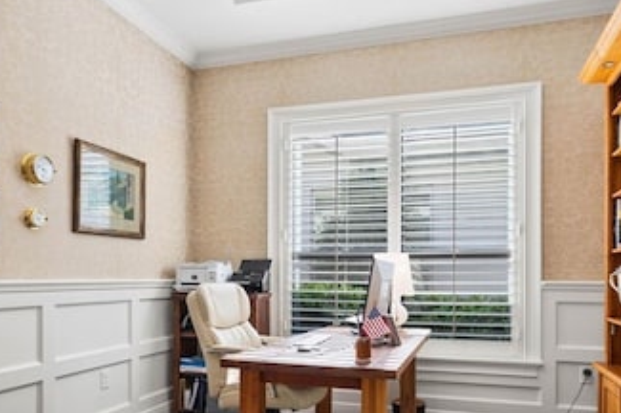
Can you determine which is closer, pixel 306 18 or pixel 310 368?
pixel 310 368

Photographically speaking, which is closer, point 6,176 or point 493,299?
point 6,176

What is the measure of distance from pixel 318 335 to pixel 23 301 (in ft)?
5.39

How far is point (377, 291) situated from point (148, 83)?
7.84 feet

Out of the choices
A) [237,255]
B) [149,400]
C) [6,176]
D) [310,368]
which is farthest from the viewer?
[237,255]

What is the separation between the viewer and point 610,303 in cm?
309

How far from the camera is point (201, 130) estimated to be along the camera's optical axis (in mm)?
4671

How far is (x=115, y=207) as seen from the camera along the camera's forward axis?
3.61 m

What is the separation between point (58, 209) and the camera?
313 cm

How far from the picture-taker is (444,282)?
3.96m

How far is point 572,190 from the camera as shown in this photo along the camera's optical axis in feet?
12.3

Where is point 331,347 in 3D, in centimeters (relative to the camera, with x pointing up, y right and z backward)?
(-75, 11, -273)

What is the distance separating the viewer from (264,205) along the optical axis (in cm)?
441

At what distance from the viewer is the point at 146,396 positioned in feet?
12.2

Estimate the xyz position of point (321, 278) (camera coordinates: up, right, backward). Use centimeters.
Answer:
(-59, 9, -426)

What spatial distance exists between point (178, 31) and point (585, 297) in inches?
140

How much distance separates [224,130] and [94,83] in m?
1.28

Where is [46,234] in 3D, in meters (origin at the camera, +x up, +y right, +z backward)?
(-0.17, -1.50, -3.03)

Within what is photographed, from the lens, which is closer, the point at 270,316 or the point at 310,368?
the point at 310,368

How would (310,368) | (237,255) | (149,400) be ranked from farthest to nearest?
(237,255) → (149,400) → (310,368)

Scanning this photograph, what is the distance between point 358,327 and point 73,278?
68.5 inches

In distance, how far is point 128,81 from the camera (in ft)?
12.7

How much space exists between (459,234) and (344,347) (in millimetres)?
1628
